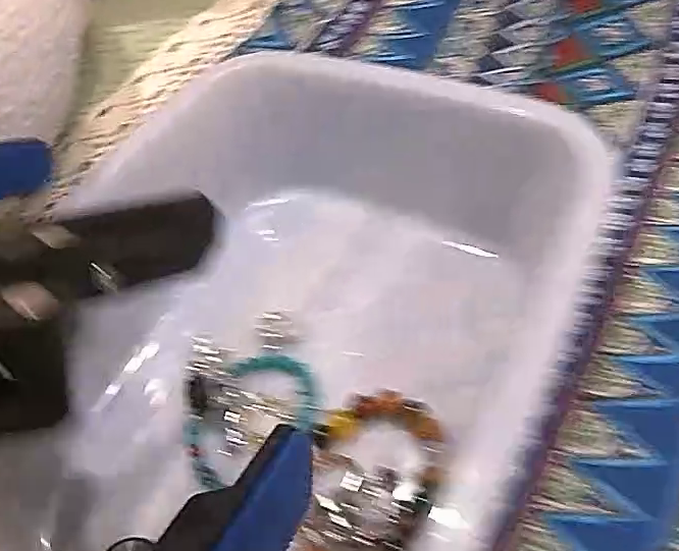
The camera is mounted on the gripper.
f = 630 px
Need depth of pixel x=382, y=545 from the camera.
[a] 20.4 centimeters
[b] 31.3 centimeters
[a]
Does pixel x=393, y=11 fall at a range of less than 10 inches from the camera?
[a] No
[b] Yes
[a]
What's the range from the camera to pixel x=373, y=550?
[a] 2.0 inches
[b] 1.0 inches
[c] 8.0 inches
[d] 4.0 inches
[c]
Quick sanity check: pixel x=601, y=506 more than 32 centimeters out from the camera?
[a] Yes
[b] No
[b]
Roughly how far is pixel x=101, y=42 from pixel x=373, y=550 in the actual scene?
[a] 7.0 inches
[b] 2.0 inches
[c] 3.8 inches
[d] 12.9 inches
[d]
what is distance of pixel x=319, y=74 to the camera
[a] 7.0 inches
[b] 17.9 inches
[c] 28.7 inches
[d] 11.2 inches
[d]
